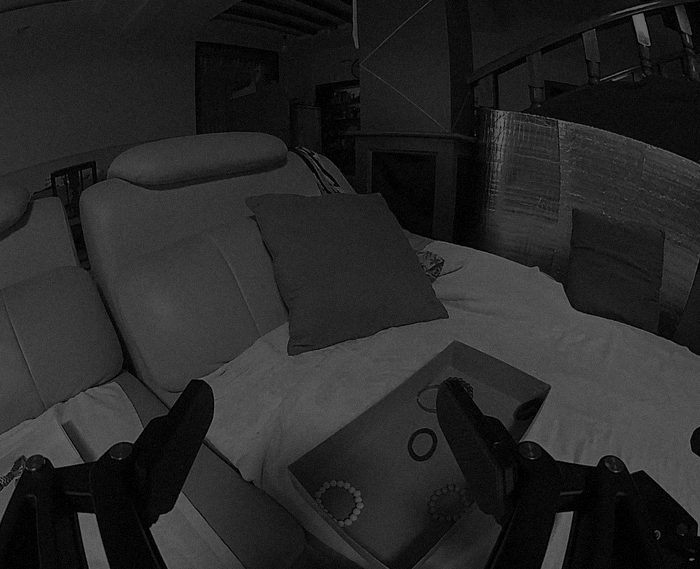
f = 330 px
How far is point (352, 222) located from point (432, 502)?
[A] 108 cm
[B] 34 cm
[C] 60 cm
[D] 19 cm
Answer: [C]
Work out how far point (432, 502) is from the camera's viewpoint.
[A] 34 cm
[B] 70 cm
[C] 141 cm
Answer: [A]
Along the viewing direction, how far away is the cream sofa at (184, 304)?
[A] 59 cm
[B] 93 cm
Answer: [A]
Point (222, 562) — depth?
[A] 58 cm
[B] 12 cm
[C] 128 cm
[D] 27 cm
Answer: [D]
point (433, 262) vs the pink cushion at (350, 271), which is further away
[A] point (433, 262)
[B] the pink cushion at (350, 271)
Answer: [A]
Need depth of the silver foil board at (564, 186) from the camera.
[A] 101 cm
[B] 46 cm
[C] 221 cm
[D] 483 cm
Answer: [A]
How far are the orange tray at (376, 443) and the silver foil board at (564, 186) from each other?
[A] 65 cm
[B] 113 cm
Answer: [B]
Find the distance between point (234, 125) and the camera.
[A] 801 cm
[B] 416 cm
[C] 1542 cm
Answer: [B]
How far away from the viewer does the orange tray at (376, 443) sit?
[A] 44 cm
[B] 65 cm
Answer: [A]
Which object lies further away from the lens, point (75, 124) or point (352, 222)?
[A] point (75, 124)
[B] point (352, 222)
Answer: [A]
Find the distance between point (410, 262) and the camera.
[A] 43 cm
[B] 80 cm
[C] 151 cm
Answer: [B]
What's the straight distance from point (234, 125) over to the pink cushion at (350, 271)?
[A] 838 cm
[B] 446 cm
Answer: [B]
